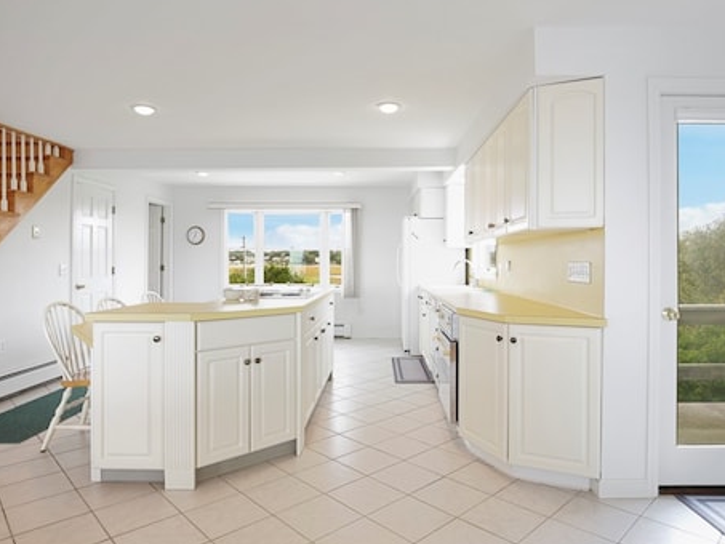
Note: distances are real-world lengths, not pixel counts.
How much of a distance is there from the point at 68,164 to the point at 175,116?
1971 millimetres

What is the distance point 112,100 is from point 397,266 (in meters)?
4.73

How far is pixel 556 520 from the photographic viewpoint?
227 cm

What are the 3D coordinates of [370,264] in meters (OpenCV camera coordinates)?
(0.14, -0.12, 7.72)

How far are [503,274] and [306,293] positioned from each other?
5.83ft

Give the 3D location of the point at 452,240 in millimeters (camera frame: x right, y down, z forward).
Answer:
(1057, -370, 5715)

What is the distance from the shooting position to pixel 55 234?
5156mm

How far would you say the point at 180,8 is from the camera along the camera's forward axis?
90.6 inches

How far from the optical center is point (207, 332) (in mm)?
2675

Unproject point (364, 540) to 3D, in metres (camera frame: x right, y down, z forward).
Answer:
(0.01, 1.15, 2.14)

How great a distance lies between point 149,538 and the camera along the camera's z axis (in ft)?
7.15

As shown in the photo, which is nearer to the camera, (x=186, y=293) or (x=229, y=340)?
(x=229, y=340)

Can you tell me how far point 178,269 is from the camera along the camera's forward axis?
25.9ft

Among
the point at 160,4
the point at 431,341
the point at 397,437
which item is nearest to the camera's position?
the point at 160,4

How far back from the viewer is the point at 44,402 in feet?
14.2

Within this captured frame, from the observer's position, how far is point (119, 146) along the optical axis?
17.0ft

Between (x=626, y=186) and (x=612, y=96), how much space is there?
0.47 metres

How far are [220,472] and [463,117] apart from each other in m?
3.13

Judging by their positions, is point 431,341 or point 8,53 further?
point 431,341

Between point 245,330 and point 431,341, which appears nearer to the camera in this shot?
point 245,330

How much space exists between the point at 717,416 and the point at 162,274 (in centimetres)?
730

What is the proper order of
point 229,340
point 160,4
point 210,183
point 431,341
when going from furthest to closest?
1. point 210,183
2. point 431,341
3. point 229,340
4. point 160,4

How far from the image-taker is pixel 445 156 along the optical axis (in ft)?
16.9
